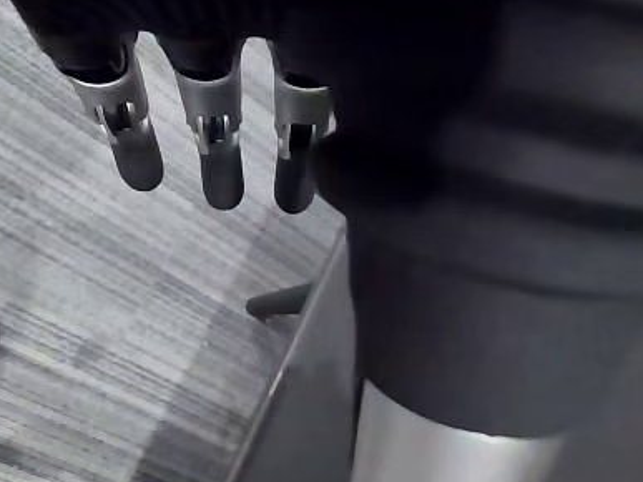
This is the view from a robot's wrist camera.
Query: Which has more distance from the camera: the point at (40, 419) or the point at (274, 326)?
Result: The point at (274, 326).
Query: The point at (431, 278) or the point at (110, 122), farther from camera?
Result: The point at (110, 122).
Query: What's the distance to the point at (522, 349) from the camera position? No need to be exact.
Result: About 5 centimetres.
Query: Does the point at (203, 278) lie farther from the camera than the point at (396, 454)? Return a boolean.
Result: True
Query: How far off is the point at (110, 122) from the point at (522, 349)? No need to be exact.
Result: About 14 centimetres.
